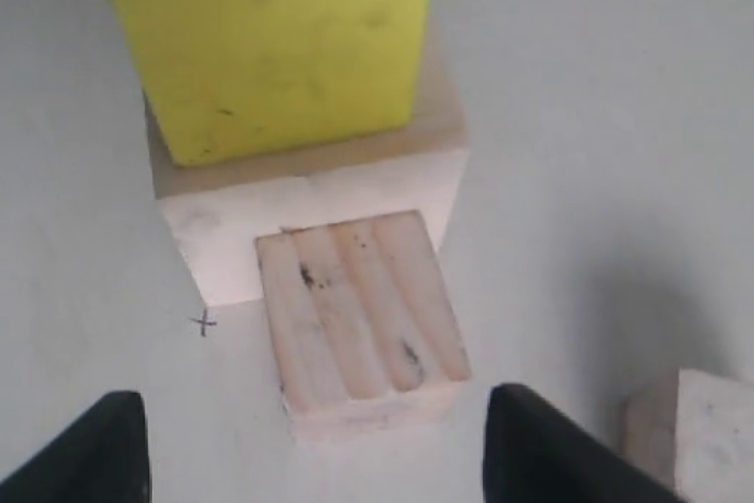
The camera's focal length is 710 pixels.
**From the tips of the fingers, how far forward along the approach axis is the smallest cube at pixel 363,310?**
7.2 centimeters

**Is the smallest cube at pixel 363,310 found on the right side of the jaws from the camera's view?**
yes

